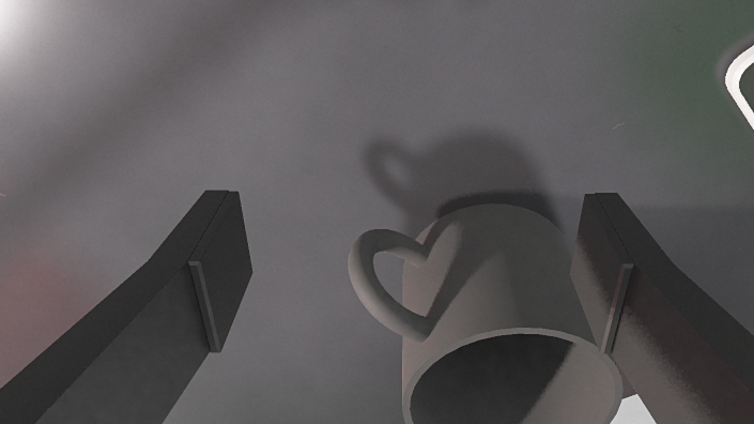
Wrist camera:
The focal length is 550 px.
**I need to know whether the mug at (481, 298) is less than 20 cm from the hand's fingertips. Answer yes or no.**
yes

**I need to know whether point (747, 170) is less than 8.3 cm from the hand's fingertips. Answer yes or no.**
no

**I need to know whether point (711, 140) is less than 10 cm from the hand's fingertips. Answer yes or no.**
no

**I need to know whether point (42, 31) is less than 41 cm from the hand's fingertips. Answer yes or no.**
yes

